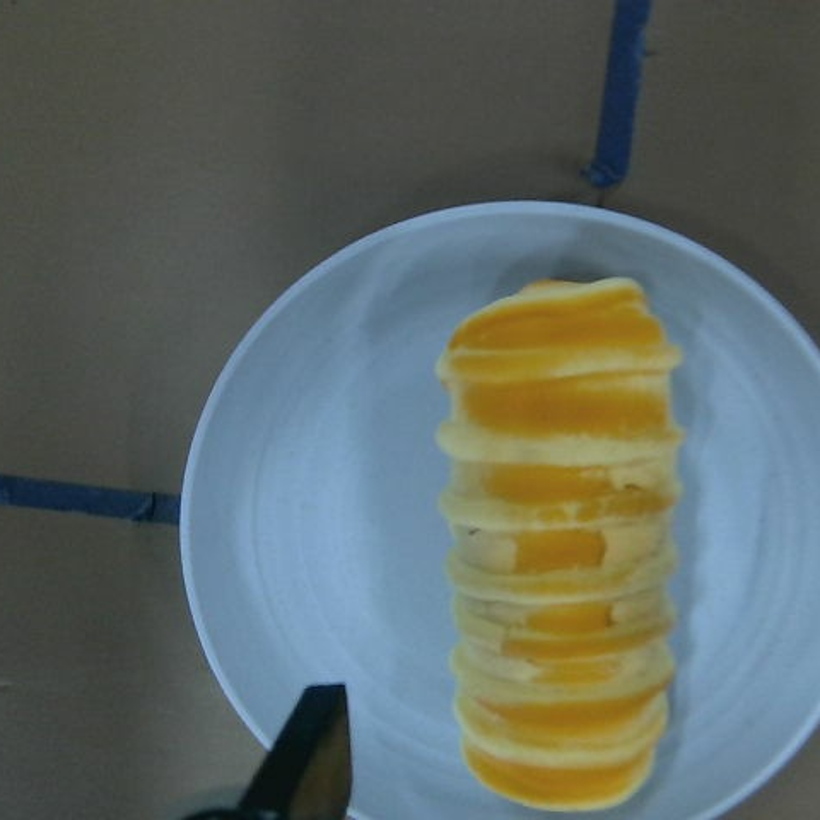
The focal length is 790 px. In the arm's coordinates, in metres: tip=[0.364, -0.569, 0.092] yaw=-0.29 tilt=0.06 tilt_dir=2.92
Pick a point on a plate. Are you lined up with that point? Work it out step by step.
Plate: pixel (315, 542)
Where the gripper would land: (583, 614)
Offset right in the image ≈ -0.085 m
Offset up in the image ≈ 0.007 m
Image right, in the arm's axes = (cos(yaw), sin(yaw)) = (cos(-0.29), sin(-0.29)) = (0.958, -0.286)
Image up, in the arm's axes = (-sin(yaw), cos(yaw)) = (0.286, 0.958)
Move = offset right · image right + offset up · image up = -0.085 · (0.958, -0.286) + 0.007 · (0.286, 0.958) = (-0.079, 0.031) m
Goal = tip + move = (0.364, -0.569) + (-0.079, 0.031) = (0.285, -0.538) m
Length of the move = √((-0.079)² + 0.031²) = 0.085 m
Lined up (within 0.02 m)? 0.085 ≥ 0.02, so no
